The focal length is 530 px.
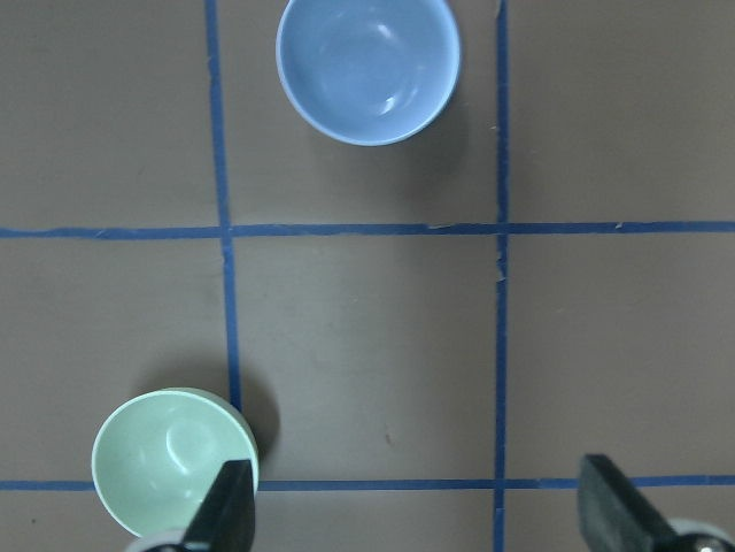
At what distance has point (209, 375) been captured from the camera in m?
0.482

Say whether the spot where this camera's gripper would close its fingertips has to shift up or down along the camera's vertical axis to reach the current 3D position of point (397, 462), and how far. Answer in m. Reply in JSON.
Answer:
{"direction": "down", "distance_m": 0.114}

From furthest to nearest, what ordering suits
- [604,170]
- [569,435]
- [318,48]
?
1. [569,435]
2. [604,170]
3. [318,48]

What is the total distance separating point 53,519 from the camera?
0.501 meters

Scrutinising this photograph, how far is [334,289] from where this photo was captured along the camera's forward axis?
47.1 centimetres

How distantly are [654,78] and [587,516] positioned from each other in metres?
0.426

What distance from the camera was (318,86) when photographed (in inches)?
16.97

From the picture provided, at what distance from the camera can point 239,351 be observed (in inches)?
18.86

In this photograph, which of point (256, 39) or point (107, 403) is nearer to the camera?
point (256, 39)

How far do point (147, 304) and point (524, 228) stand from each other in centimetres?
33.8

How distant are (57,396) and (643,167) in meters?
0.558

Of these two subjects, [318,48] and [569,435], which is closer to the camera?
[318,48]

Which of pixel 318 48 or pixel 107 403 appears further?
pixel 107 403

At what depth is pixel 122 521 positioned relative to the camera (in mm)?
438

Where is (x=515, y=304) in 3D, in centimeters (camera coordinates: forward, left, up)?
(47.4, -12.9, -2.3)

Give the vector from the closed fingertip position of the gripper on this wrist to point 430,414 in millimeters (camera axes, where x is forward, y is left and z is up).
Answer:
(328, -42, -67)

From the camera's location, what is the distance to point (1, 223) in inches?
18.14

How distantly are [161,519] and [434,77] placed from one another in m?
0.434

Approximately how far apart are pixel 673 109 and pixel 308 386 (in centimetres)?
39.7

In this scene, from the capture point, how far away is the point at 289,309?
47.3 cm

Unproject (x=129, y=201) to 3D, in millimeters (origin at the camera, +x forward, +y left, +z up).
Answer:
(459, 208, 66)

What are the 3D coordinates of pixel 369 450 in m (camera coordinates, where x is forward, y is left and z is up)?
(0.493, 0.001, -0.159)

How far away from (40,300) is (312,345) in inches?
9.59

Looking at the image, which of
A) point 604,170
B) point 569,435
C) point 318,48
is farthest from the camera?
point 569,435

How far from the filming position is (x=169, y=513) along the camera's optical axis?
46.4cm

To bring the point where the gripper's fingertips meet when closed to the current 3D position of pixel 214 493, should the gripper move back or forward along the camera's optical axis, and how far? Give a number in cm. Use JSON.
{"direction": "back", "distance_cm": 3.5}

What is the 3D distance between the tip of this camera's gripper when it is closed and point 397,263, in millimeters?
316
